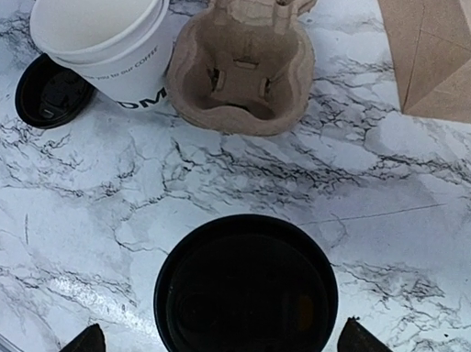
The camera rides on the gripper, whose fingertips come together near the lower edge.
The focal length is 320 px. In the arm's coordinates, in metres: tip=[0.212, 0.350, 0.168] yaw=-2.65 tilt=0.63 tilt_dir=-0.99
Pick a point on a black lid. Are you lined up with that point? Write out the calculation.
Black lid: pixel (246, 297)
Spot straight below the gripper: (227, 318)
Offset right in the image: about 0.008 m
Offset up in the image: about 0.009 m
Image right, in the arm's axes = (cos(yaw), sin(yaw)) = (cos(-2.65), sin(-2.65)) = (-0.882, -0.472)
Image up, in the arm's axes = (-sin(yaw), cos(yaw)) = (0.472, -0.882)
Move = offset right * image right + offset up * image up = 0.008 * (-0.882, -0.472) + 0.009 * (0.472, -0.882) = (-0.003, -0.012) m
Target = tip + move = (0.212, 0.350) + (-0.003, -0.012) = (0.209, 0.338) m
Distance to move = sqrt((-0.003)^2 + (-0.012)^2) = 0.012 m
Lined up (within 0.02 m)? 0.012 < 0.02, so yes
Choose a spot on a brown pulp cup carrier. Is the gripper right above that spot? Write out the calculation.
Brown pulp cup carrier: pixel (241, 67)
Spot straight below the gripper: (227, 318)
Offset right in the image: about 0.011 m
Offset up in the image: about 0.179 m
Image right, in the arm's axes = (cos(yaw), sin(yaw)) = (cos(-2.65), sin(-2.65)) = (-0.882, -0.472)
Image up, in the arm's axes = (-sin(yaw), cos(yaw)) = (0.472, -0.882)
Move = offset right * image right + offset up * image up = 0.011 * (-0.882, -0.472) + 0.179 * (0.472, -0.882) = (0.075, -0.163) m
Target = tip + move = (0.212, 0.350) + (0.075, -0.163) = (0.287, 0.187) m
Distance to move = sqrt(0.075^2 + (-0.163)^2) = 0.179 m
Lined up (within 0.02 m)? 0.179 >= 0.02, so no
